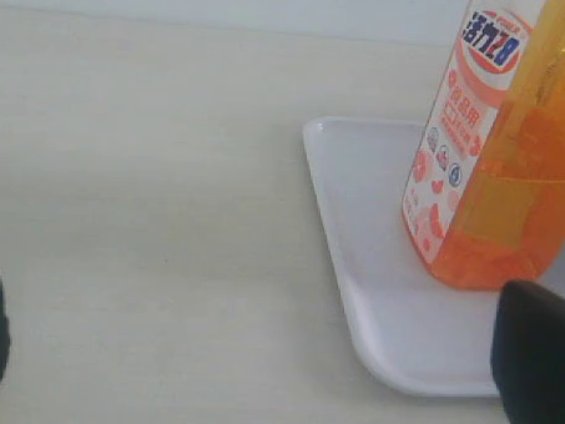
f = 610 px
**Question:** Quick one: depth of the surface at <120, 157>? Reply in plain English.
**Answer:** Close to 44.2 centimetres.

**Question:** Quick one: depth of the surface at <192, 136>? Reply in plain English.
**Answer:** Close to 47.7 centimetres.

**Question:** Quick one: depth of the surface at <92, 265>? Reply in plain English.
**Answer:** Close to 35.6 centimetres.

**Question:** Quick one: depth of the surface at <90, 293>? Reply in plain English.
**Answer:** Close to 34.0 centimetres.

**Question:** Quick one: depth of the surface at <478, 263>? Reply in plain English.
**Answer:** Close to 36.4 centimetres.

